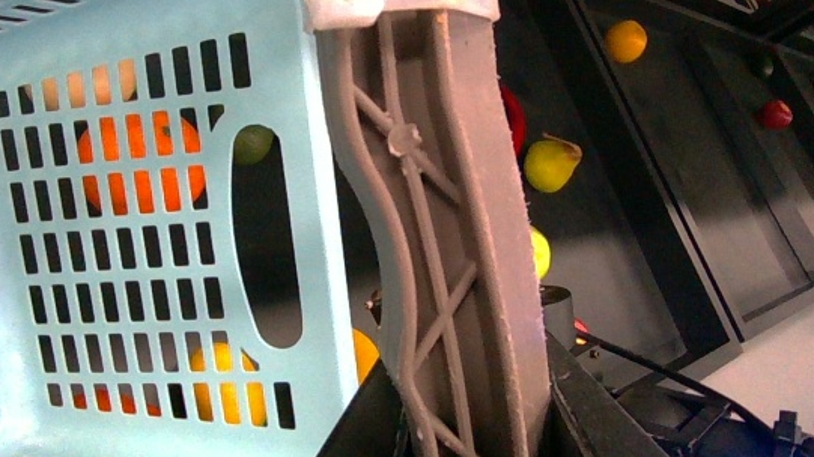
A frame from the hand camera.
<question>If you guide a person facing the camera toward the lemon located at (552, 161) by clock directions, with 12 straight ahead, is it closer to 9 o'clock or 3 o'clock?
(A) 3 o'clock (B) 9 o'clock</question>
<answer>B</answer>
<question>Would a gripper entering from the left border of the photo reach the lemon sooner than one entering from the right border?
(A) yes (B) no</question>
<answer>B</answer>
